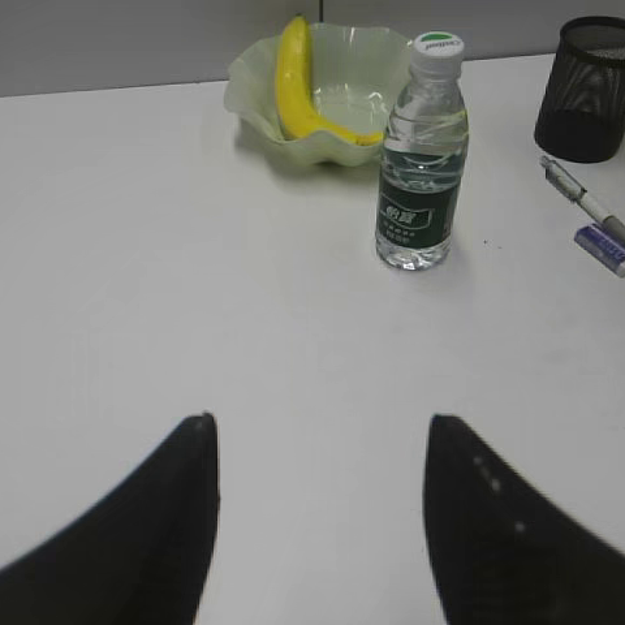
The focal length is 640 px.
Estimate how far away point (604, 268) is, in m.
0.495
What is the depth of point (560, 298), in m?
0.474
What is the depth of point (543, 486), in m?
0.372
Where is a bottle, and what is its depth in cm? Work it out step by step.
Location: (422, 156)
Opposite edges: (401, 268), (447, 33)
Apparent span = sqrt((447 - 401)^2 + (268 - 33)^2) = 239 px
Real span: about 17.0 cm
Distance from the camera = focal length * real span / apparent span = 640 * 17.0 / 239 = 45.5 cm
